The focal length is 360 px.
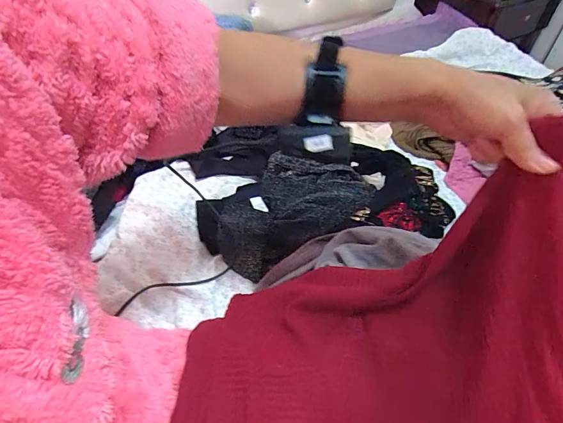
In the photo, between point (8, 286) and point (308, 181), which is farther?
point (308, 181)

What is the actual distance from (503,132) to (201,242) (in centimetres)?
48.5

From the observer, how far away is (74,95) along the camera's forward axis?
22.6 centimetres

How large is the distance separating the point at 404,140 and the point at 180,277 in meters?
0.602

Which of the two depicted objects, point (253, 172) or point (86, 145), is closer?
point (86, 145)

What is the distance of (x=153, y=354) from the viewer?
0.390 meters

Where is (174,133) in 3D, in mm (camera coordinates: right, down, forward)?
(-88, -64, 294)

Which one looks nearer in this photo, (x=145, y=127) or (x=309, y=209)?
(x=145, y=127)

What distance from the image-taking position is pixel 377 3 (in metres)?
1.217

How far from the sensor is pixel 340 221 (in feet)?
1.897

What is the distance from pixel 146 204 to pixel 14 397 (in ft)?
1.644

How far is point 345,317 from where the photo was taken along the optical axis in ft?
1.402

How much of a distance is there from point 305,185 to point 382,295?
29.7 cm

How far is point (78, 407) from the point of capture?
8.00 inches

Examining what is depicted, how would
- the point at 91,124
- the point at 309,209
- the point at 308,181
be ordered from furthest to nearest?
1. the point at 308,181
2. the point at 309,209
3. the point at 91,124

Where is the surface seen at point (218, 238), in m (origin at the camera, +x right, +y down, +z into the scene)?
(-0.110, 0.048, 0.626)

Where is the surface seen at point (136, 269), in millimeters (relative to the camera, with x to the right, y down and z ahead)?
(-234, 93, 576)

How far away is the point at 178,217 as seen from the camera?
650 millimetres

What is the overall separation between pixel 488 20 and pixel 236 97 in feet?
4.228

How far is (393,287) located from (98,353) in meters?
0.306

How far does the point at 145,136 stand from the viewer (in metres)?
0.265

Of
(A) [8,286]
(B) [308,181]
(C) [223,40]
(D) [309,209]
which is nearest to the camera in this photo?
(A) [8,286]

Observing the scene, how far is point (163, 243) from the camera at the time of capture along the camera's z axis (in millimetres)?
622
